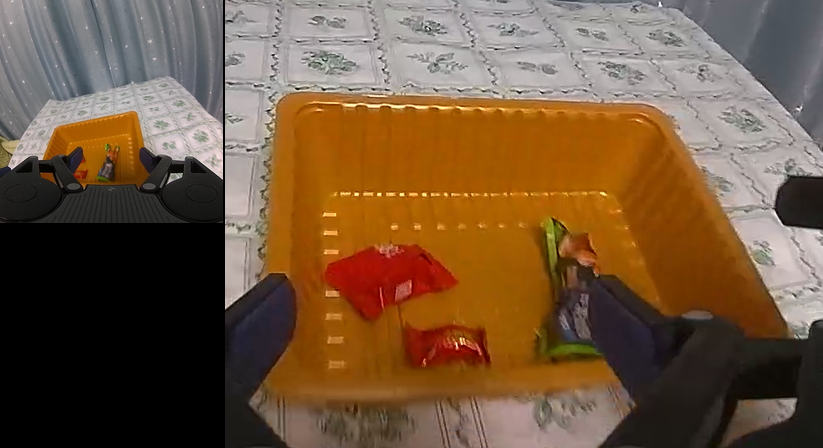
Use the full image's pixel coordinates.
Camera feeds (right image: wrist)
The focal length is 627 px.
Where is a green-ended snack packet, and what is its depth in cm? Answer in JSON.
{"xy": [567, 287], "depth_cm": 36.2}
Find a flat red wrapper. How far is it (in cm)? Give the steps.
Pixel: (390, 278)
Endpoints: (341, 295), (434, 257)
Span in the image = √((434 - 341)² + (295 - 257)²) = 100 px
True span ≈ 5.9 cm
Distance = focal length · true span / span in the image = 627 · 5.9 / 100 = 37.0 cm
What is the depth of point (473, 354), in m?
0.32
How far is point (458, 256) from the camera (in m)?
0.40
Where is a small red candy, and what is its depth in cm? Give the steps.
Pixel: (448, 347)
Endpoints: (404, 347), (487, 344)
Span in the image = √((487 - 404)² + (347 - 344)²) = 83 px
True span ≈ 4.5 cm
Distance = focal length · true span / span in the image = 627 · 4.5 / 83 = 34.0 cm
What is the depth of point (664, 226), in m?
0.40
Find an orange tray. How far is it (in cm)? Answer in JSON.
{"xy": [294, 224], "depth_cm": 31.8}
